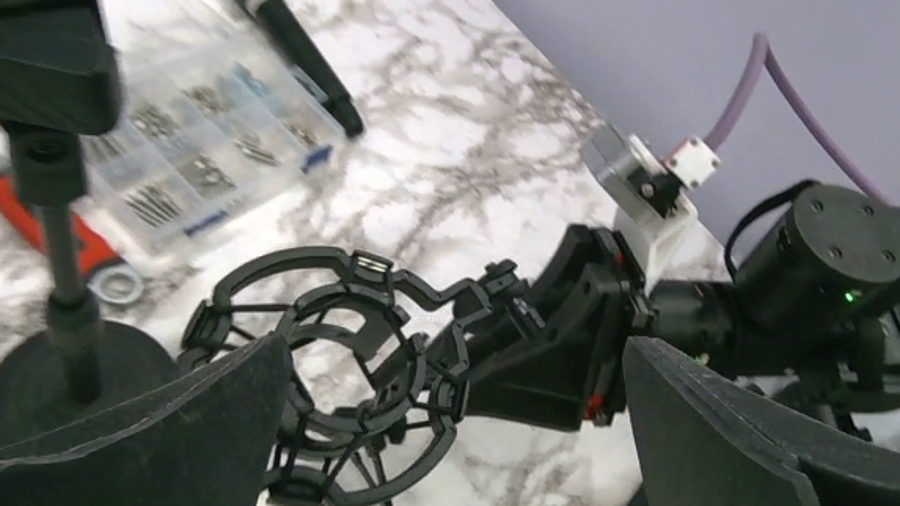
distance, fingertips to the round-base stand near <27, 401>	354mm
